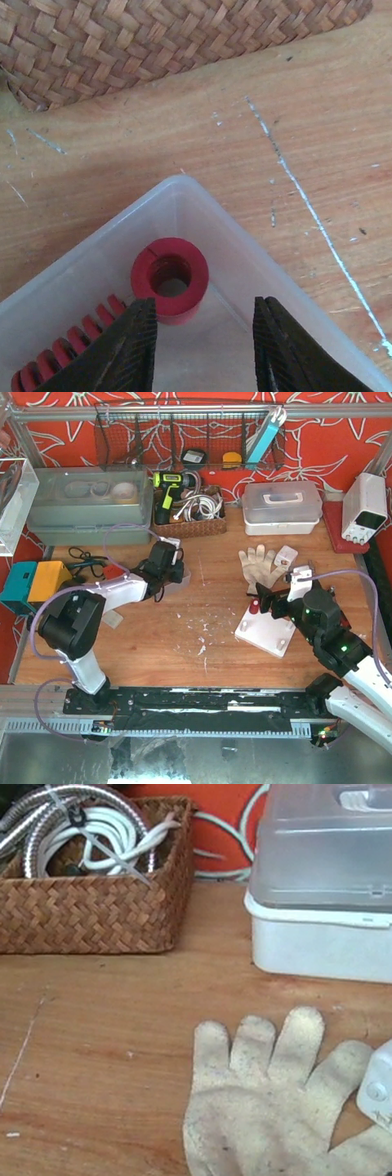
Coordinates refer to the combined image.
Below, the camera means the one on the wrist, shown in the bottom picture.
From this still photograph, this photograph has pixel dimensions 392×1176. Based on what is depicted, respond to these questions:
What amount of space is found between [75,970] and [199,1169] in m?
0.243

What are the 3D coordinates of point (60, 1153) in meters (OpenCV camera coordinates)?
(-0.093, 0.120, 0.363)

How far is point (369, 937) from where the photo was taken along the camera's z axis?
1.469 ft

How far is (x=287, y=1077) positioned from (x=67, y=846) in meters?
0.319

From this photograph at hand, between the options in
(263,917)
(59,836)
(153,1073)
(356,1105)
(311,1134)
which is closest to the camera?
(311,1134)

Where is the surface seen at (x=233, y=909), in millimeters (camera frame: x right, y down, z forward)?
(36, -73, 580)

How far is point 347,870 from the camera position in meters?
0.423

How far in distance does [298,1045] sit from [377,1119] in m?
0.082

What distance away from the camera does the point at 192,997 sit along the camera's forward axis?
480mm

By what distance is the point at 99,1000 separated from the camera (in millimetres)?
481

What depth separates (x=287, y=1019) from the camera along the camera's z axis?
43.7 cm

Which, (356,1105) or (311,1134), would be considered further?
(356,1105)

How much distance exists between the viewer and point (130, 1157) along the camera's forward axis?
0.360 m

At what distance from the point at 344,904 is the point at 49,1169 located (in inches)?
11.43

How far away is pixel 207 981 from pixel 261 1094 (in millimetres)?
133

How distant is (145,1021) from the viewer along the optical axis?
0.459 m

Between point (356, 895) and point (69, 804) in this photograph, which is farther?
point (69, 804)

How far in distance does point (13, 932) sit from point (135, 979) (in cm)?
12.6

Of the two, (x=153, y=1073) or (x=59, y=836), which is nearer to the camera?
(x=153, y=1073)

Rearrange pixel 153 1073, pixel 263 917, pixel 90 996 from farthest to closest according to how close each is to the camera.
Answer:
pixel 90 996 → pixel 263 917 → pixel 153 1073

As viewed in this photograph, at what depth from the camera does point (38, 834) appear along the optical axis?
0.495m

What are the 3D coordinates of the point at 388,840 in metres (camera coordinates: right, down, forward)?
(0.133, -0.097, 0.408)

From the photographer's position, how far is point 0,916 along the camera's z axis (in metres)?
0.494
